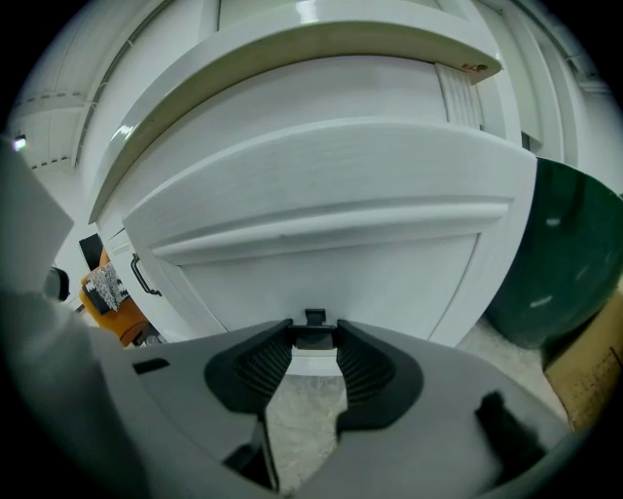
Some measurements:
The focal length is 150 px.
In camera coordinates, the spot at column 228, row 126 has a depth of 12.1 centimetres.
